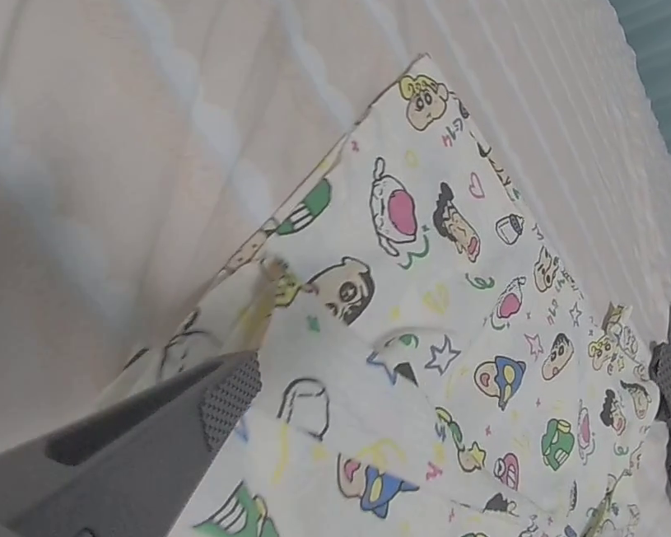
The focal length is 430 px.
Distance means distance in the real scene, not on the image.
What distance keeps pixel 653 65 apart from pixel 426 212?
1.487 meters

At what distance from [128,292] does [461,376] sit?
0.672ft

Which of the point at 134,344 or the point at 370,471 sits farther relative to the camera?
the point at 370,471

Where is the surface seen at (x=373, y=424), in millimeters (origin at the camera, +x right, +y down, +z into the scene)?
(14, 68, 189)

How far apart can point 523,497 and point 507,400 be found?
72mm

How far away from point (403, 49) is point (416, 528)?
300 mm

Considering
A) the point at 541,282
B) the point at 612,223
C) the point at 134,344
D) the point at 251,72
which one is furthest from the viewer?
the point at 612,223

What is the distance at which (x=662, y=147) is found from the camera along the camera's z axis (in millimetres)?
1007

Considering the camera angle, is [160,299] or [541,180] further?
[541,180]

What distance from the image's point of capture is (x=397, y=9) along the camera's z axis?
0.885ft

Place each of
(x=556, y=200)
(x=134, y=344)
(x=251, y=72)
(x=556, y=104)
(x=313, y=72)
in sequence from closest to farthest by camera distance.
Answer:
(x=134, y=344), (x=251, y=72), (x=313, y=72), (x=556, y=200), (x=556, y=104)

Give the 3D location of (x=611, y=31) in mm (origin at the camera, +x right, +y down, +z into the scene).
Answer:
(650, -551, 766)

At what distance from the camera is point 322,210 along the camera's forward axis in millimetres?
217

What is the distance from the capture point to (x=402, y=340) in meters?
0.234

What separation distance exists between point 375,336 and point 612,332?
38.9cm

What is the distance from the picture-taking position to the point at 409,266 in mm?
249

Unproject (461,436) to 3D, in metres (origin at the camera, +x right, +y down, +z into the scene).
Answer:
(0.076, 0.112, 0.272)

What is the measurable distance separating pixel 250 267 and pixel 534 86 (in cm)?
39.8

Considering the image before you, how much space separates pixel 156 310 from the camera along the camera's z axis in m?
0.169

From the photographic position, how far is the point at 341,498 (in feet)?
0.630

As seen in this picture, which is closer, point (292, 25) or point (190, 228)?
point (190, 228)

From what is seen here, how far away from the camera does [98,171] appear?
156 millimetres

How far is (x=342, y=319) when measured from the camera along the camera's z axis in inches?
8.33
